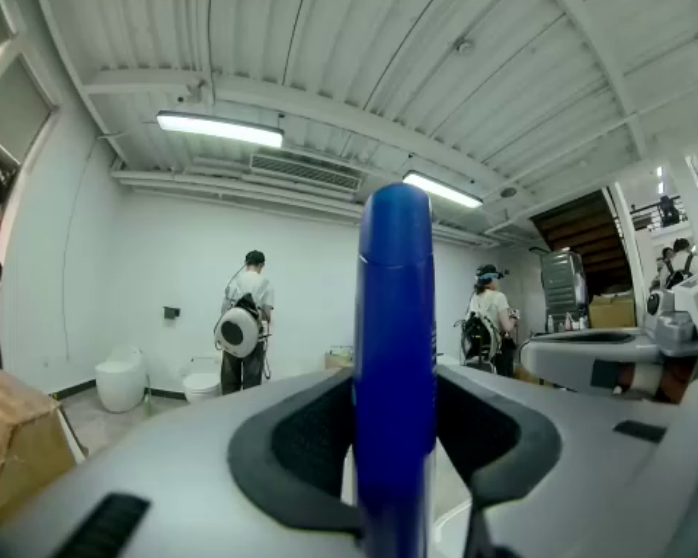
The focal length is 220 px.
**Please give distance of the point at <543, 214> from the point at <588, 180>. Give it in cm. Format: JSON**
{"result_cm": 109.5}

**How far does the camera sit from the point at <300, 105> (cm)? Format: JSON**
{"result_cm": 145.7}

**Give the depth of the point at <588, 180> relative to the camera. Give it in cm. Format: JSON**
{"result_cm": 160.1}

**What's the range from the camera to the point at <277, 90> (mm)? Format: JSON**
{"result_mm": 1399}

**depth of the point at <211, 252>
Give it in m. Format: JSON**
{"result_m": 2.634}

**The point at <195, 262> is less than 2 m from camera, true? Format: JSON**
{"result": false}

